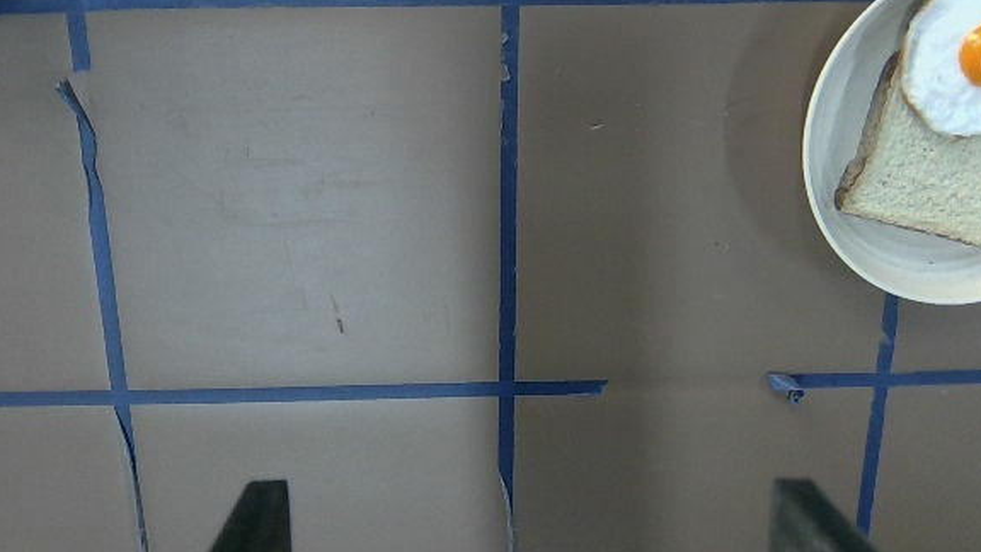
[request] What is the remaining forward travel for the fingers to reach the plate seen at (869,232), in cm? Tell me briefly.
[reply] 31.3cm from the fingertips.
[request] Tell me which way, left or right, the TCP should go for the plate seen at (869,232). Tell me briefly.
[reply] From what I can see, right.
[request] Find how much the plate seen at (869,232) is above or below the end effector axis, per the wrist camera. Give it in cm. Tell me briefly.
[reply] Looks like 1.3cm up.
